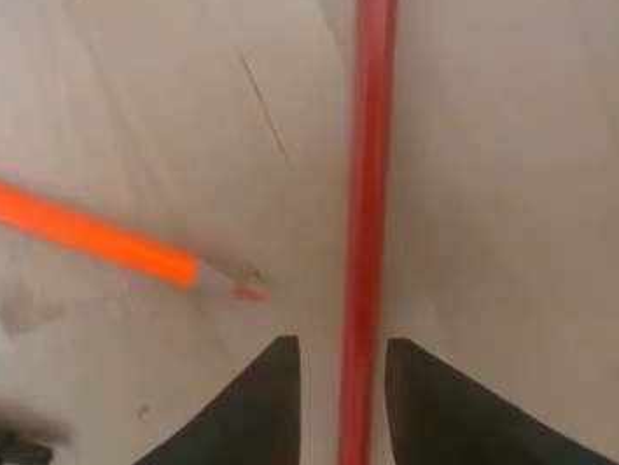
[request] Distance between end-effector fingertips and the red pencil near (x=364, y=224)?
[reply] Something like 3.1 centimetres.
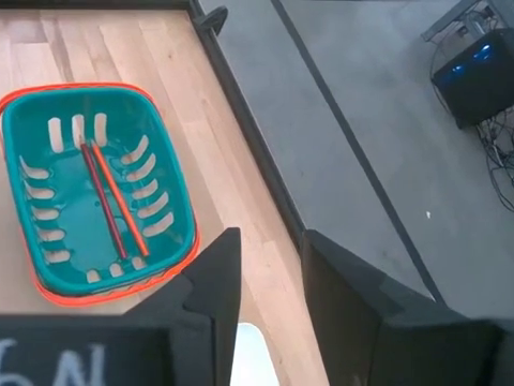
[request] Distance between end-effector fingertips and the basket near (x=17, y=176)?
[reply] Something like 30.2 centimetres.
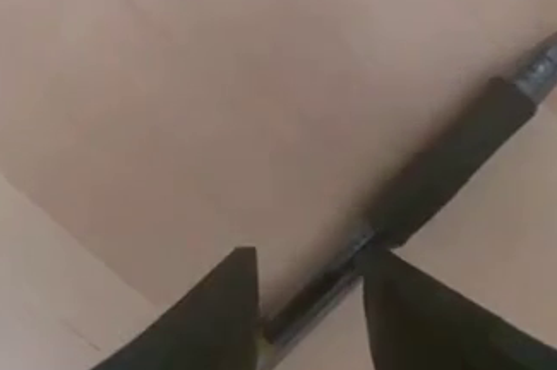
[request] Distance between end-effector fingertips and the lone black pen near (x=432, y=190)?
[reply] Something like 3.1 centimetres.
